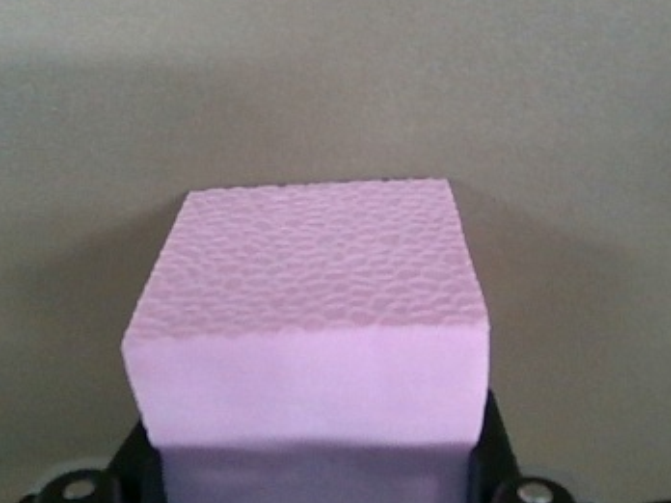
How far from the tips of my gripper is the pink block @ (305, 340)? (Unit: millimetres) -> 52mm.
